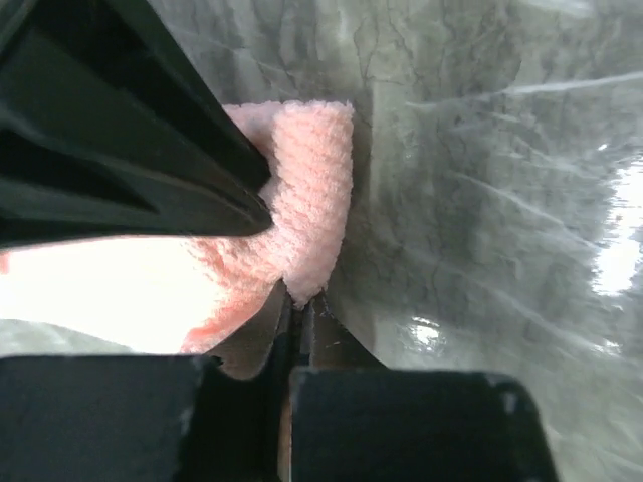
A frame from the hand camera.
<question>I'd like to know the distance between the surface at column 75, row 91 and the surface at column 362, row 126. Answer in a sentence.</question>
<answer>That's roughly 8.3 centimeters.</answer>
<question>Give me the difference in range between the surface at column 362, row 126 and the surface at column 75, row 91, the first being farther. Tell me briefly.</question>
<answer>5.7 centimeters, approximately.</answer>
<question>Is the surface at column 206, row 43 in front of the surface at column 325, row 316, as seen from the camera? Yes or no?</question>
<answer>no</answer>
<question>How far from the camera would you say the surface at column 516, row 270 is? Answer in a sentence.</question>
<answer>It's 12.4 centimeters away.</answer>
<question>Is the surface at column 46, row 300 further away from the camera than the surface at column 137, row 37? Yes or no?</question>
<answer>yes</answer>
